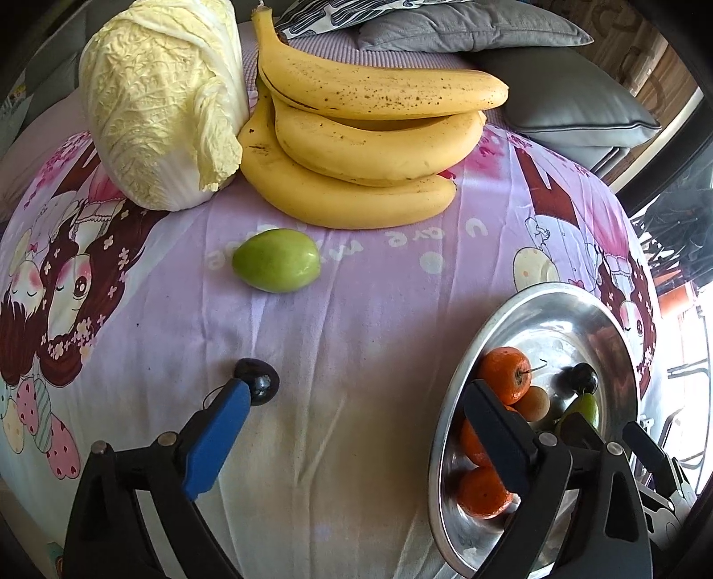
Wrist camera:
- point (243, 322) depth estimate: 16.0 centimetres
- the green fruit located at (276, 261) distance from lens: 14.7 centimetres
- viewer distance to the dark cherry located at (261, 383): 13.8 centimetres
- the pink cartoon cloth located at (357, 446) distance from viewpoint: 14.5 centimetres
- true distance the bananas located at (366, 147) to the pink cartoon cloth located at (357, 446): 17.6 centimetres
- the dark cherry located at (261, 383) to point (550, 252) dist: 26.1 centimetres
